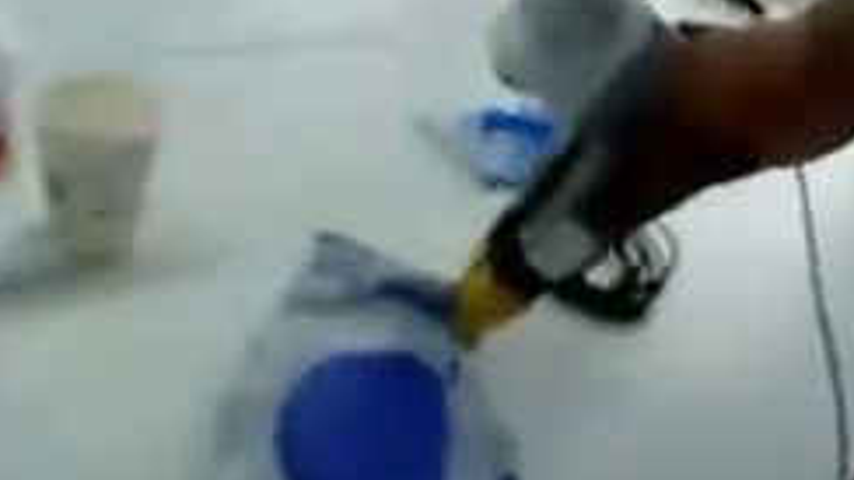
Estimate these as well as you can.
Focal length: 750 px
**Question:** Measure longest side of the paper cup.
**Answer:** 9.6cm

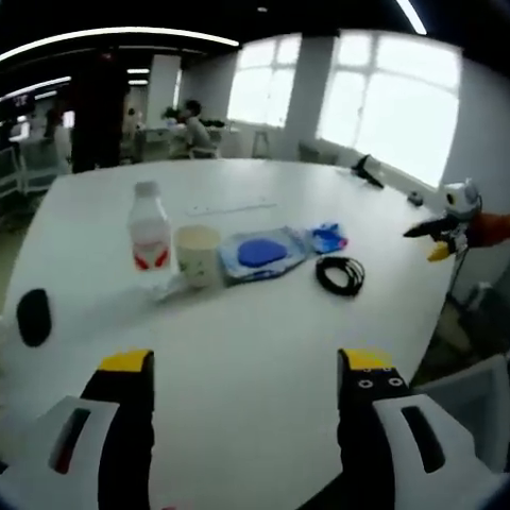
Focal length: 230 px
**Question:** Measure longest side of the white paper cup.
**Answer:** 9.5cm

